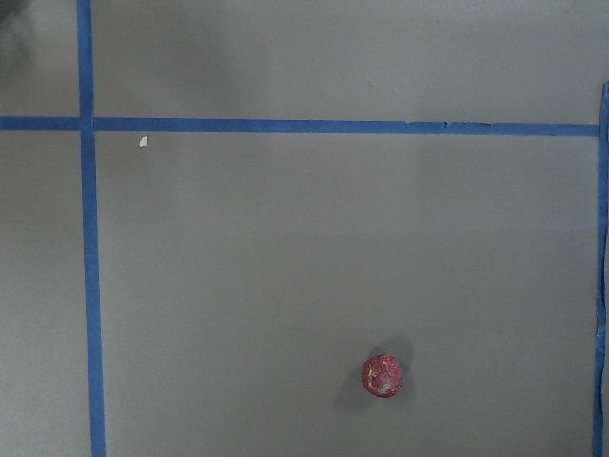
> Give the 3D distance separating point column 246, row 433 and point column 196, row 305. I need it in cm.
10.5 cm
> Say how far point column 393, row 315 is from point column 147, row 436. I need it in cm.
20.5 cm
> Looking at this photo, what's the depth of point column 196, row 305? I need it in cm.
32.5 cm
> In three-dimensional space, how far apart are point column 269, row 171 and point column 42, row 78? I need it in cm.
16.9 cm
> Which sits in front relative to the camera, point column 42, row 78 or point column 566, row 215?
Point column 42, row 78
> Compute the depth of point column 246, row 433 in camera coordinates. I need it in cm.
33.4 cm
